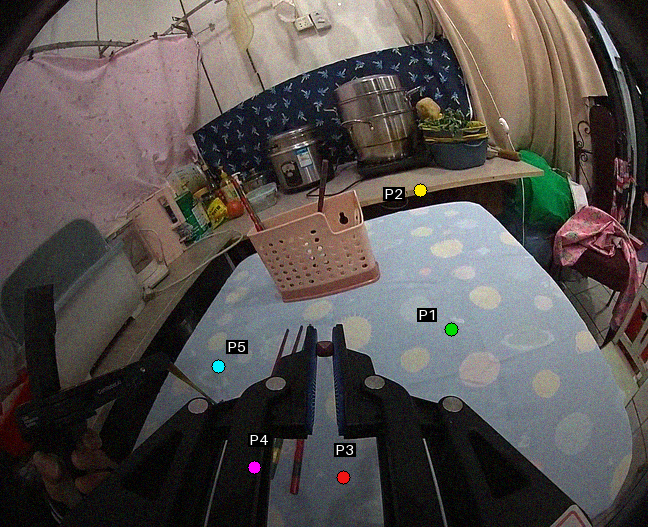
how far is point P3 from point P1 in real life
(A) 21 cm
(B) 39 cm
(A)
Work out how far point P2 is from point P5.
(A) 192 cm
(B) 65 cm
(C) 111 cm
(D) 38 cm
(B)
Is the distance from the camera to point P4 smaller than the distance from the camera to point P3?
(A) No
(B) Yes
(B)
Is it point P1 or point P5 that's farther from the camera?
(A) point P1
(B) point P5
(B)
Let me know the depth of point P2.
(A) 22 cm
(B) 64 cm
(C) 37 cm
(B)
